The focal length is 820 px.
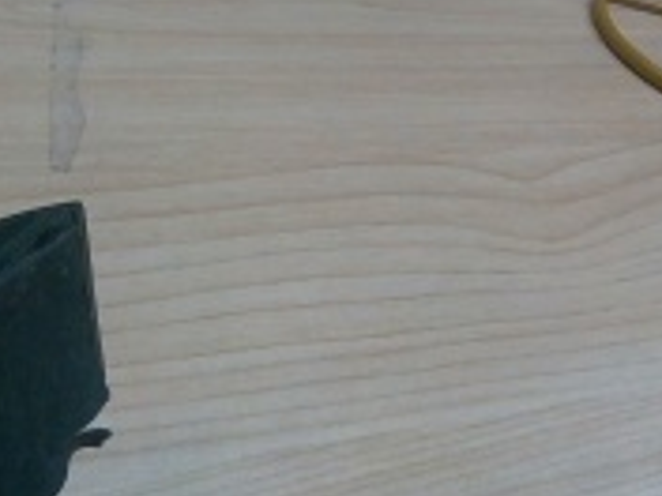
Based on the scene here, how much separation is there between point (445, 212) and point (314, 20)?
109 millimetres

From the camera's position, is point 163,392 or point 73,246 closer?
point 73,246

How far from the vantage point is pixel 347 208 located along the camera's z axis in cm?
20.8

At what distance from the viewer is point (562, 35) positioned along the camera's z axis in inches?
11.45

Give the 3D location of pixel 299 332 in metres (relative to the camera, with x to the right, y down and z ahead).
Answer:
(-0.006, 0.018, 0.175)

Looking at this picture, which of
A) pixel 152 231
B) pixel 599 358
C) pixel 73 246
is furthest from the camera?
pixel 152 231

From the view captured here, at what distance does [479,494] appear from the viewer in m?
0.148

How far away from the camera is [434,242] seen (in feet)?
0.655

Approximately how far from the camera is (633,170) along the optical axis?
228mm

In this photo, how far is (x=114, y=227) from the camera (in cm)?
19.8

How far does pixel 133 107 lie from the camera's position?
236 millimetres

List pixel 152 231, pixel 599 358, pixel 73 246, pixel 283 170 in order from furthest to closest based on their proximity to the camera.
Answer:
pixel 283 170 > pixel 152 231 > pixel 599 358 > pixel 73 246

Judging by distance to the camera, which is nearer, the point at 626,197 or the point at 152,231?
the point at 152,231

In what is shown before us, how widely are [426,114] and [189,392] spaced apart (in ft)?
0.391

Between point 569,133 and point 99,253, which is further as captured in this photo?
point 569,133

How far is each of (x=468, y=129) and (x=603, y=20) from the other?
95 mm

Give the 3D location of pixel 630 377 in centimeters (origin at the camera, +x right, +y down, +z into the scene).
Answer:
(6.4, 2.8, 17.0)

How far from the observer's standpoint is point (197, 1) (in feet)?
0.949

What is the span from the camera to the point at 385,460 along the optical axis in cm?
15.2

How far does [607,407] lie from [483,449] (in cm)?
2.9

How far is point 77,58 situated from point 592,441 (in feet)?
0.613

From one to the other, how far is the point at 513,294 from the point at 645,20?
17.3 centimetres

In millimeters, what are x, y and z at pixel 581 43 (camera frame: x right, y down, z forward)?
(91, -75, 287)
